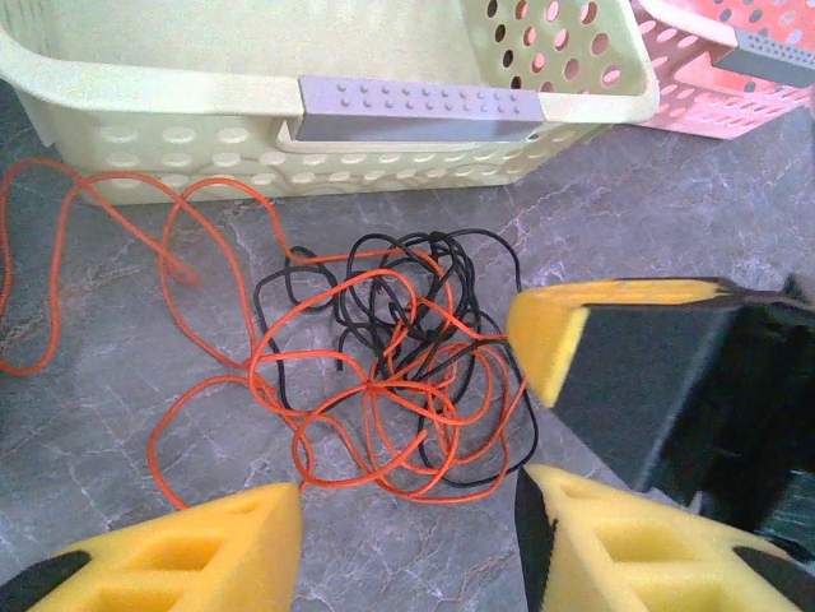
Does a forward translation of 30 centimeters leave the gripper's fingertips short of the point level with the pink basket at column 701, row 45?
a: Yes b: No
=> b
Measured against the yellow basket at column 182, row 92, does the pink basket at column 701, row 45 sit left or right in the frame?
a: right b: left
=> a
Should the gripper go up or down in the frame to retreat from the yellow basket at column 182, row 92?
a: down b: up
=> a
Seen from the camera, does the yellow basket at column 182, row 92 have to move closer or farther to get over to the pink basket at column 701, row 45?
a: farther b: closer
=> a
